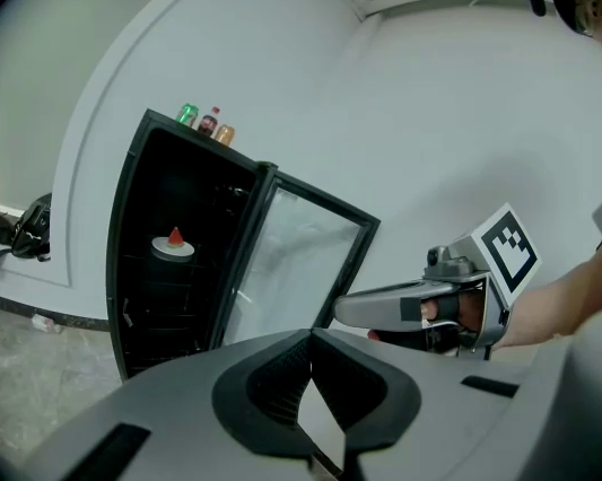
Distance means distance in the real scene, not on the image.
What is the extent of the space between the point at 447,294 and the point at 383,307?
5.6 centimetres

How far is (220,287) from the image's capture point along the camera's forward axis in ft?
1.83

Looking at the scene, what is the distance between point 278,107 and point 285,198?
547mm

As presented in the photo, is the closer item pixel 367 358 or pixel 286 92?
pixel 367 358

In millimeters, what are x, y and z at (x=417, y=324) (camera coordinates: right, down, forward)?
(91, 66, 108)

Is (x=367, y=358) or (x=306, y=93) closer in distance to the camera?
(x=367, y=358)

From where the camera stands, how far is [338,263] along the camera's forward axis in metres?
0.61

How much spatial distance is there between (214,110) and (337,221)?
653 mm

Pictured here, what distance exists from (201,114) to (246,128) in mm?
199

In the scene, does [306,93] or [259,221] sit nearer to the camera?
[259,221]

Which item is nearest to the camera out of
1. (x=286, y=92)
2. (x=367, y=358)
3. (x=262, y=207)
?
(x=367, y=358)

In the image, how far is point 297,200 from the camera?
1.822ft

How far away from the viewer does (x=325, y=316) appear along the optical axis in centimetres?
60.0

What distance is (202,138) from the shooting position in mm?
381

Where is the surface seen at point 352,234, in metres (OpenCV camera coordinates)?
(0.184, -0.022, 0.585)

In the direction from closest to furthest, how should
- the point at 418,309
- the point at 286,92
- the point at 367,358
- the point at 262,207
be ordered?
1. the point at 367,358
2. the point at 418,309
3. the point at 262,207
4. the point at 286,92

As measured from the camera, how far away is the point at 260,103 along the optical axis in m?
0.66

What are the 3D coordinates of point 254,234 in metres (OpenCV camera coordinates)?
(-0.145, -0.019, 0.525)

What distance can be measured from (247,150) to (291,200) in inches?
14.63

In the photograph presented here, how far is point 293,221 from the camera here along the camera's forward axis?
590 mm

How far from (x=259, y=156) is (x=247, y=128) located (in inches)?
5.38

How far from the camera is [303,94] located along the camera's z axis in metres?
0.76

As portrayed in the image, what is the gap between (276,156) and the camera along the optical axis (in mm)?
794
